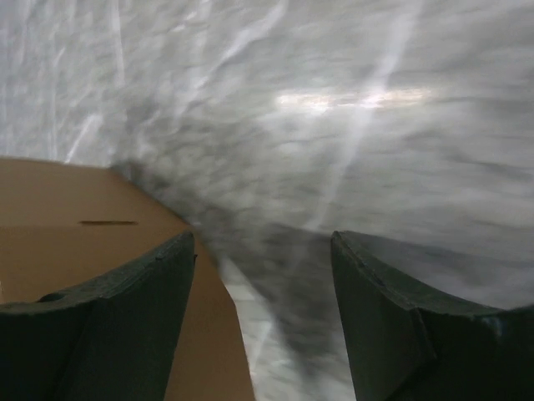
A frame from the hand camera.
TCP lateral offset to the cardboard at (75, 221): Left 0.093 metres
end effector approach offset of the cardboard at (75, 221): 0.012 metres
